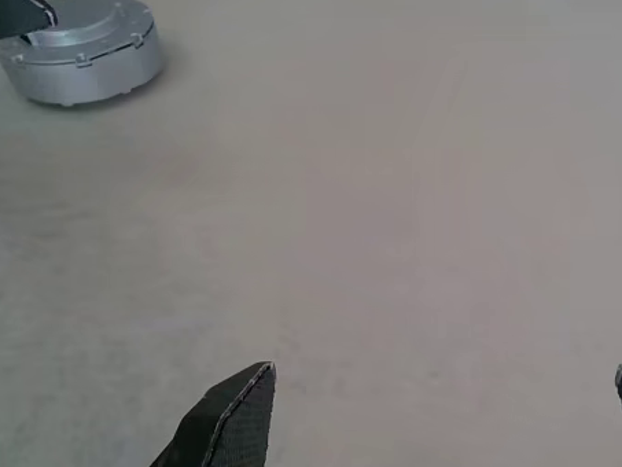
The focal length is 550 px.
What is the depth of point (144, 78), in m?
0.32
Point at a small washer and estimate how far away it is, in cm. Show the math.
Position in the image: (99, 54)
Edge pixels: (4, 67), (156, 29)
Size in the image = √((156 - 4)² + (67 - 29)²) = 157 px
Actual size ≈ 8.2 cm
Distance from the camera = focal length · actual size / size in the image = 550 · 8.2 / 157 = 28.7 cm
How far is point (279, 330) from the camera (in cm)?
20.3
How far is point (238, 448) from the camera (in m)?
0.08
